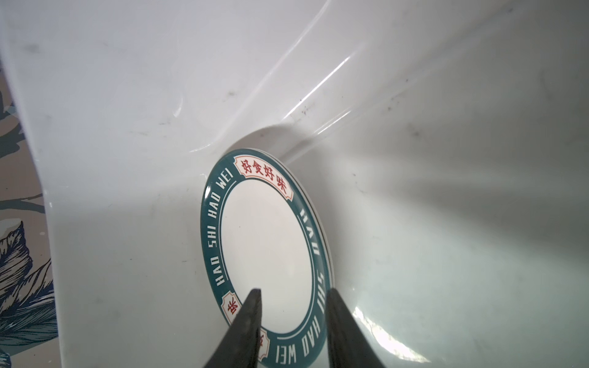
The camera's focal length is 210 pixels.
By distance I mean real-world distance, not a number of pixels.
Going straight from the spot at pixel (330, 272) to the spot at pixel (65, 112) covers 0.174 meters.
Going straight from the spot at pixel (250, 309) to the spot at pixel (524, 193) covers 0.117 meters.
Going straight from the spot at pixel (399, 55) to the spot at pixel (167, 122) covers 0.152 meters.
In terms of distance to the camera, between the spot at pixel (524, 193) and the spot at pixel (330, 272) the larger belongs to the spot at pixel (330, 272).
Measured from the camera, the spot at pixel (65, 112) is 0.115 meters away.
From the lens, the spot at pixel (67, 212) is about 0.197 meters away.
